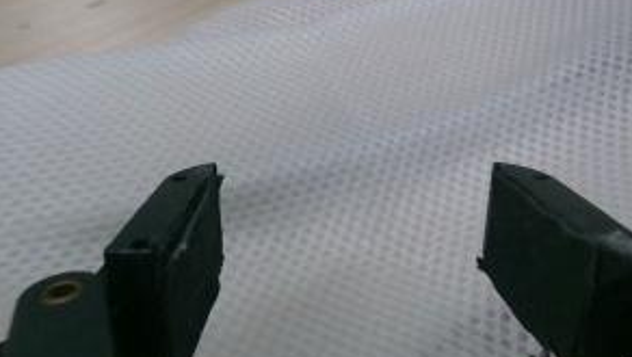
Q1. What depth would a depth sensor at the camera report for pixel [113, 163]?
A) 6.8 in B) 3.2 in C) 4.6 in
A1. A) 6.8 in

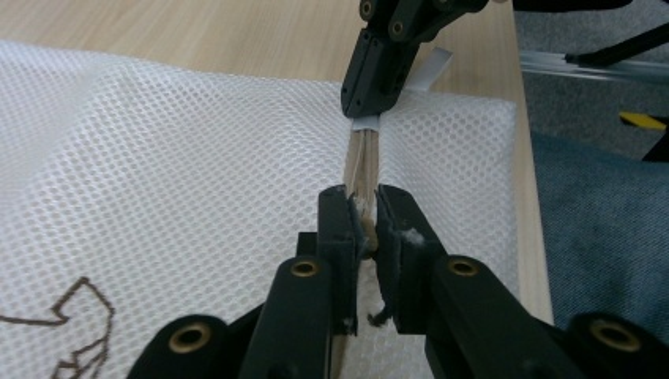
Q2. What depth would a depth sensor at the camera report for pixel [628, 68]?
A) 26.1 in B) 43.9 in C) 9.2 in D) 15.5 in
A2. B) 43.9 in

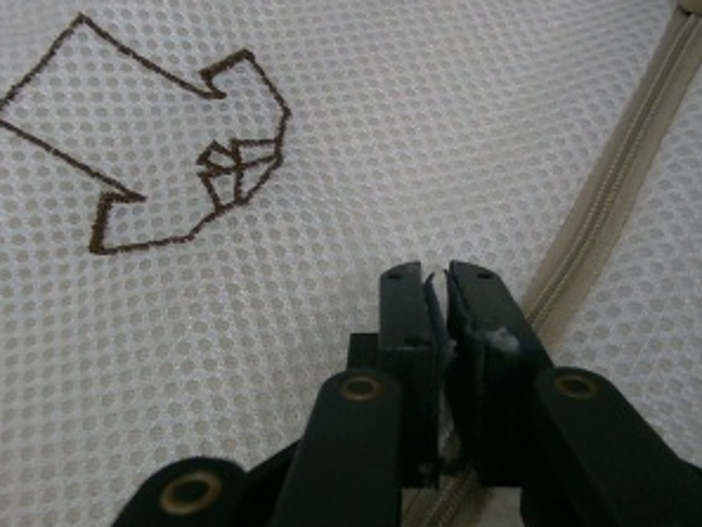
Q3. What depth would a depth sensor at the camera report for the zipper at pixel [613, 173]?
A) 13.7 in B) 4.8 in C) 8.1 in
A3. B) 4.8 in

